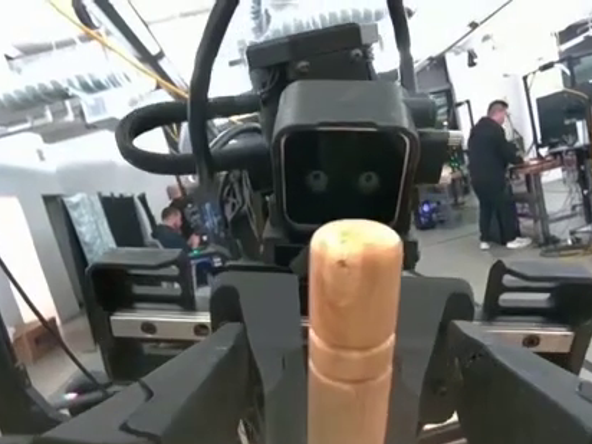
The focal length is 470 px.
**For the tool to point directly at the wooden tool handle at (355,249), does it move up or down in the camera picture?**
Up

